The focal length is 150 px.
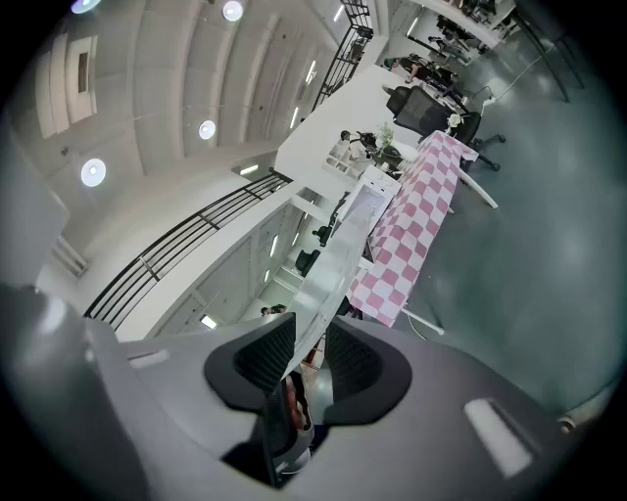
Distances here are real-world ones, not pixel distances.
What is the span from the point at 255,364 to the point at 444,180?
42.39 inches

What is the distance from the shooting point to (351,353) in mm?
77

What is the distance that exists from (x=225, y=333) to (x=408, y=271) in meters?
0.829

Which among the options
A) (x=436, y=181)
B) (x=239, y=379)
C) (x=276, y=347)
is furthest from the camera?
(x=436, y=181)

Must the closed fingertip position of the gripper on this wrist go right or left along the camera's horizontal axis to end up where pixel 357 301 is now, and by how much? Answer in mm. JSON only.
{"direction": "right", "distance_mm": 233}

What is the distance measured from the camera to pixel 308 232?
507.4 centimetres

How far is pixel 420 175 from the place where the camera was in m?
0.674

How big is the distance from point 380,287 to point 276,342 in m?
0.742

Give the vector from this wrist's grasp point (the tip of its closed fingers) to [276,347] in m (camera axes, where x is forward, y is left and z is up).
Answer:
(-0.019, 0.018, -0.013)

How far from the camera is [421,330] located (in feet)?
2.724

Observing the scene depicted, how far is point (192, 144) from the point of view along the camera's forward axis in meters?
2.122

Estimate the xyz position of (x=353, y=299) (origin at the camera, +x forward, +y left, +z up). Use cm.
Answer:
(73.9, -20.5, -26.3)

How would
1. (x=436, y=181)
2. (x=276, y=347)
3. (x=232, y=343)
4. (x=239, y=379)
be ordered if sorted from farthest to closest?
(x=436, y=181) > (x=276, y=347) > (x=232, y=343) > (x=239, y=379)

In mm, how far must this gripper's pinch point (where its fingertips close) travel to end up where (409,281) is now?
782

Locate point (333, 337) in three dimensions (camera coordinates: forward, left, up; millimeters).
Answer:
(94, -14, -61)

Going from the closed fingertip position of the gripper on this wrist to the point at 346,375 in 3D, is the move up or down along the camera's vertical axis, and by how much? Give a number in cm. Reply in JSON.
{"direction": "down", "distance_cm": 2.9}

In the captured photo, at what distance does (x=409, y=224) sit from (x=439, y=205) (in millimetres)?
222

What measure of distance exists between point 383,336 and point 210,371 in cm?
8.7

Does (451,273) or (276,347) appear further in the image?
(451,273)

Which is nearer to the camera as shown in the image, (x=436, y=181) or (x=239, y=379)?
(x=239, y=379)

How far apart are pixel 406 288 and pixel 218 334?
0.837 m

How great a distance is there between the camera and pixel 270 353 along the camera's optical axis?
0.081 metres

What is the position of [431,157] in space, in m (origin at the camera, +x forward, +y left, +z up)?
(0.648, -0.690, 0.545)

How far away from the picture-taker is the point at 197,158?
2439 millimetres

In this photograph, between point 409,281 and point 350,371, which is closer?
point 350,371

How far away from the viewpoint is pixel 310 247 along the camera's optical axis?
512.0 centimetres

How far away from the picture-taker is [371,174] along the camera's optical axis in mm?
874
